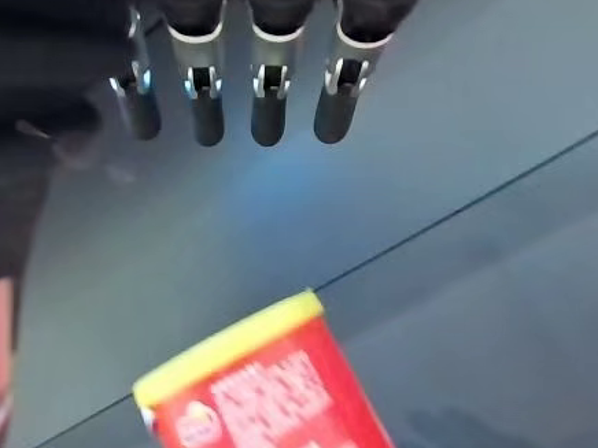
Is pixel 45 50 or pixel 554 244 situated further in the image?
pixel 554 244

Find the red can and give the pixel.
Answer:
[288, 429]

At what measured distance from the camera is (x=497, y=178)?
285 mm

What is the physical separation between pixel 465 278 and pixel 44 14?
27.7 centimetres

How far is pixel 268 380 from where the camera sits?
12.3 centimetres

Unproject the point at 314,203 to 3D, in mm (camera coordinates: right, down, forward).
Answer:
(10, -14, 307)

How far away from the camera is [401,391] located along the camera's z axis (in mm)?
283

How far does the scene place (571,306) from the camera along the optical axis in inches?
10.57

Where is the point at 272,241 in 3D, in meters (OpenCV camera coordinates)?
(-0.019, 0.013, 0.309)

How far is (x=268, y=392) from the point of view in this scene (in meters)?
0.12

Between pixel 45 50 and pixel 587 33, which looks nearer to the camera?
pixel 45 50

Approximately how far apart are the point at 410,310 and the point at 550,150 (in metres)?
0.12

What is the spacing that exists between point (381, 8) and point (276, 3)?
3.1 cm

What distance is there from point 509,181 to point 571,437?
145 millimetres

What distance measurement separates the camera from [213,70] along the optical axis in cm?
14.0

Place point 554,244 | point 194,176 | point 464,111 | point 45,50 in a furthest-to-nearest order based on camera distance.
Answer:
point 194,176 → point 464,111 → point 554,244 → point 45,50

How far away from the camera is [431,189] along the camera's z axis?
29.4 cm

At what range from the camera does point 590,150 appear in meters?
0.28
